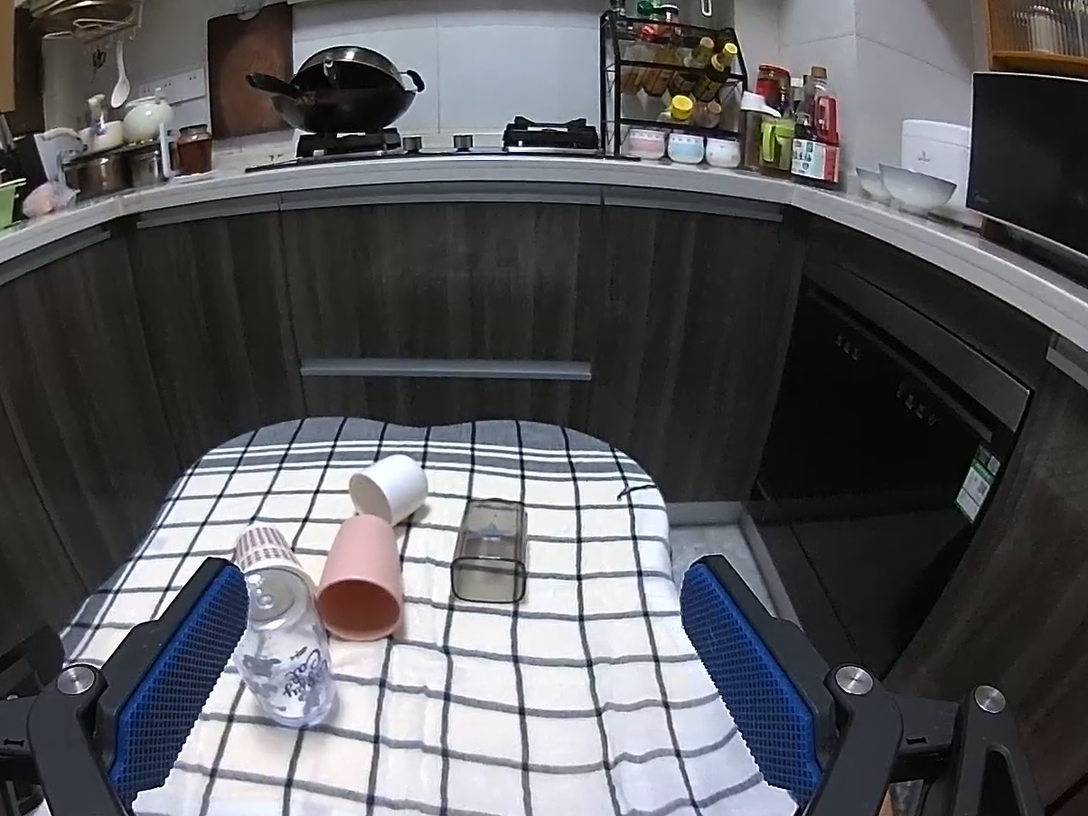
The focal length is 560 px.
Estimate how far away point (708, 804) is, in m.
0.276
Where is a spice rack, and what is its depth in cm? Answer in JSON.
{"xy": [643, 52], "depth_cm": 107.2}
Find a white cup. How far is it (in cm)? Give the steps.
Location: (392, 485)
Opposite edges: (357, 508), (424, 473)
Size in the image = √((424 - 357)² + (508 - 473)²) = 76 px
Actual size ≈ 7.9 cm
Depth = focal length × actual size / size in the image = 560 × 7.9 / 76 = 58.2 cm
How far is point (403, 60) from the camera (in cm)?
127.6
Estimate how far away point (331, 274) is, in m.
1.006
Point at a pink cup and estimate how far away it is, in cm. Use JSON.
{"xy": [362, 591], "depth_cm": 45.5}
